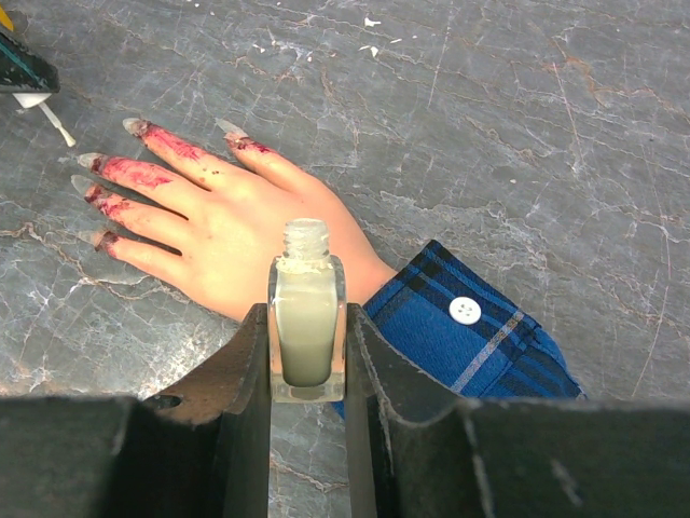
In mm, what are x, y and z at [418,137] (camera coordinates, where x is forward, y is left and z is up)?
(281, -43, 72)

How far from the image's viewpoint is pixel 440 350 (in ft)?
0.594

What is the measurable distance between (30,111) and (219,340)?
0.186 meters

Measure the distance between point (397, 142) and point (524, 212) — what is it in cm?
8.2

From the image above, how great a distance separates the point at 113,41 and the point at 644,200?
0.339 m

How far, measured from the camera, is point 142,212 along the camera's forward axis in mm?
225

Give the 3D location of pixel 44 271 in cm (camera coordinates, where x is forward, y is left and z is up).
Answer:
(23.4, 15.8, -0.7)

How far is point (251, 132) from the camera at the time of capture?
27.4 cm

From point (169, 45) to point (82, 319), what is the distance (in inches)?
7.19

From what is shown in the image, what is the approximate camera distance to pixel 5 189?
9.80 inches

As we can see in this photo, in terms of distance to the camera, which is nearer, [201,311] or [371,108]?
[201,311]

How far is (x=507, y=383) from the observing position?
17.7cm

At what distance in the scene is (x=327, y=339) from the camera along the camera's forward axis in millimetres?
117

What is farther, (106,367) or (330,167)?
(330,167)

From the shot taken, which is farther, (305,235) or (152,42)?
(152,42)

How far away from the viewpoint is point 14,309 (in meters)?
0.225

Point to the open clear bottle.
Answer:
[306, 324]

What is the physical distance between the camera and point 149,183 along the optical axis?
0.743ft
